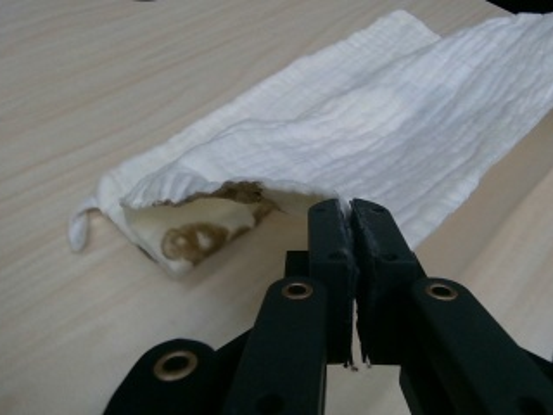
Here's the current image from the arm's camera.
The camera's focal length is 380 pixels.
the surface at (54, 116) farther than the surface at (427, 396) by: 18.9 cm
Distance (the surface at (329, 289), the surface at (54, 116)): 24.3 cm
the surface at (4, 289)-to-surface at (279, 57) depth gap: 10.7 cm
the surface at (26, 196) distance from viewpoint: 21.7 cm
camera range to the surface at (391, 227): 9.0 cm
3D distance between the surface at (26, 196) and the surface at (427, 396): 22.6 cm
estimated 3D distance, the surface at (4, 289) to the surface at (391, 227): 18.5 cm
